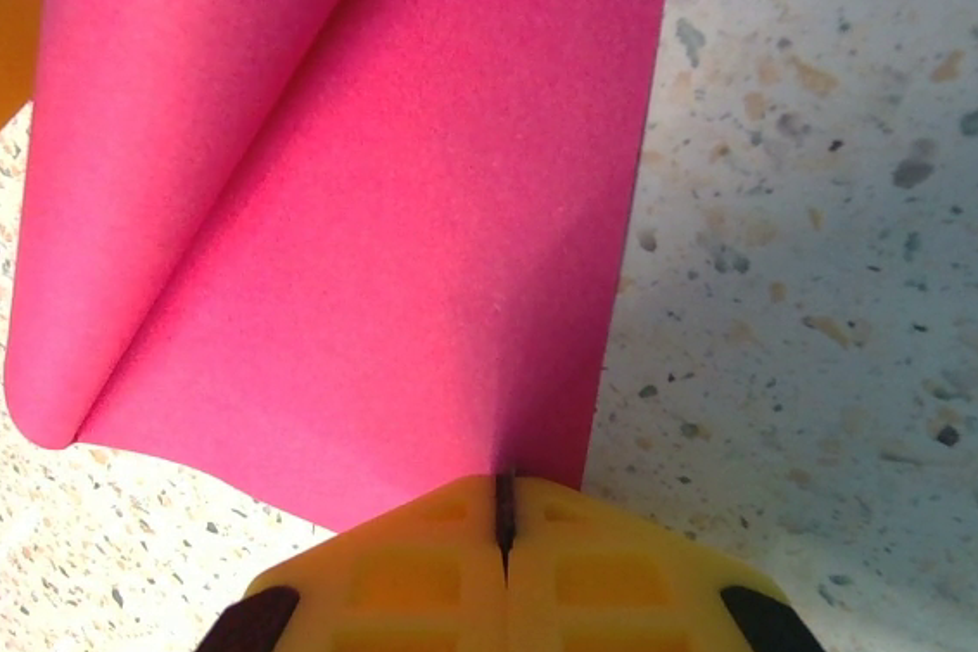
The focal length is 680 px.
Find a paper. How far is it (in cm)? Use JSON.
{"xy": [317, 274], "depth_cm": 9.4}
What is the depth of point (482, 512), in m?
0.079
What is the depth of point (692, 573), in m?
0.065
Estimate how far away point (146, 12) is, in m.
0.066
